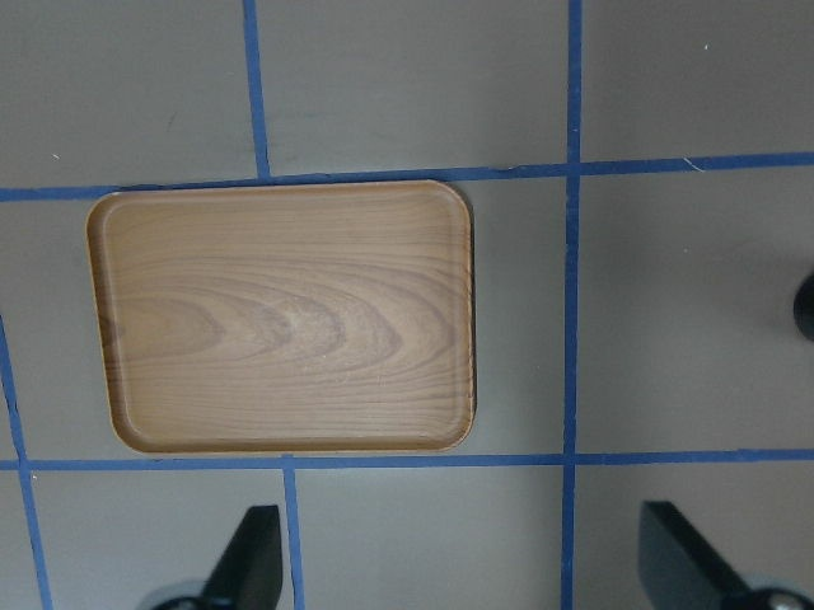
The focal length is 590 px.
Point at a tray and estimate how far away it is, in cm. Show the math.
Pixel: (277, 318)
Opposite edges: (100, 326), (471, 314)
Span in pixels = √((471 - 100)² + (326 - 314)²) = 371 px
Real span ≈ 31.2 cm
Depth = focal length · real span / span in pixels = 590 · 31.2 / 371 = 49.6 cm
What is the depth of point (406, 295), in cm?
48.1
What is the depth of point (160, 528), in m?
0.536
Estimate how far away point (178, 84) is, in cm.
45.9
